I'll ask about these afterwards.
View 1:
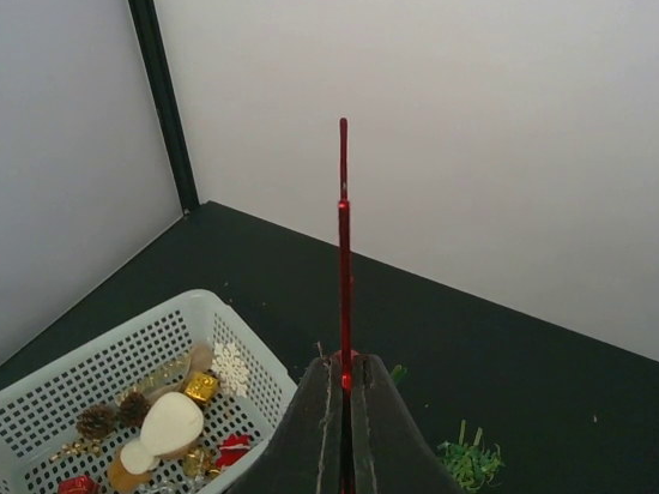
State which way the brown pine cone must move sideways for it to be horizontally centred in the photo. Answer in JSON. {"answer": "right"}
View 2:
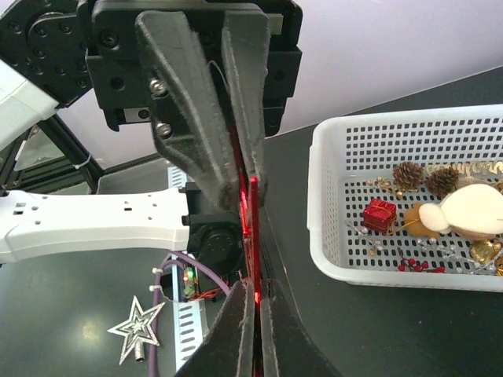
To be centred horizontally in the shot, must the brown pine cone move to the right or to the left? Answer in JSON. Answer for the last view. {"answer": "left"}
